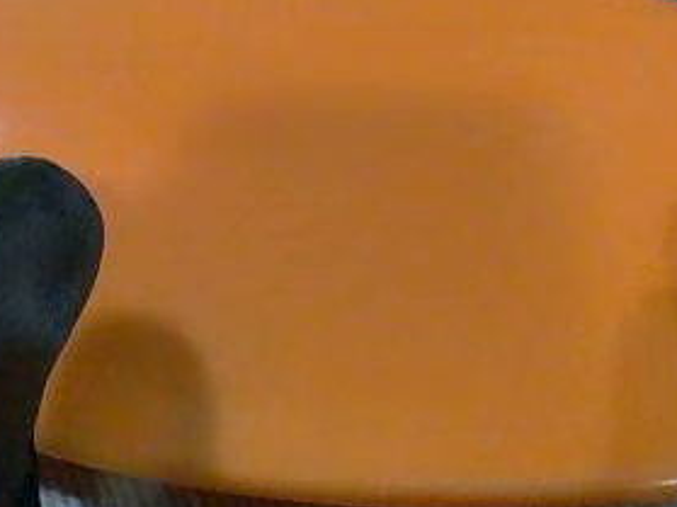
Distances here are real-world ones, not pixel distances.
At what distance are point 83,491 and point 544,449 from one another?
51mm

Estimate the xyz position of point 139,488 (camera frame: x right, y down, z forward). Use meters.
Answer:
(-0.022, 0.026, 0.114)

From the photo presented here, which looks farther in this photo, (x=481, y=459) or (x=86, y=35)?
(x=86, y=35)

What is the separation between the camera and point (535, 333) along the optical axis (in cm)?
11.0

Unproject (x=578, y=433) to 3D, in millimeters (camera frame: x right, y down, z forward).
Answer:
(25, 18, 105)

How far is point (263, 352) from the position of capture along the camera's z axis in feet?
0.37

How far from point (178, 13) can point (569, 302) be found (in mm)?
65

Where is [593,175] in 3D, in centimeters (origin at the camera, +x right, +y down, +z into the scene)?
(3.0, -0.9, 11.9)

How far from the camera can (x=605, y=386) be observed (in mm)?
107

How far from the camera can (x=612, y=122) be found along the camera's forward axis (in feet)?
0.40

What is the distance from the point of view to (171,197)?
122 mm

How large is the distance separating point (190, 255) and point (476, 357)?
0.116 feet

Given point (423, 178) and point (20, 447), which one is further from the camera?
point (423, 178)

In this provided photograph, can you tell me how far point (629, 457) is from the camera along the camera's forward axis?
0.339ft

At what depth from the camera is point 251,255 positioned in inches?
4.63

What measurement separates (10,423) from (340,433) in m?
0.04

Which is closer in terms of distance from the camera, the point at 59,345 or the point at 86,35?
the point at 59,345

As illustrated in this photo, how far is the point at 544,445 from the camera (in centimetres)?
10.5

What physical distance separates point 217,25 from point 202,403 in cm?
5.3

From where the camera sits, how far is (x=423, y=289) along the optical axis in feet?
0.37

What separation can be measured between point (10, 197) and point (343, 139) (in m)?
0.05
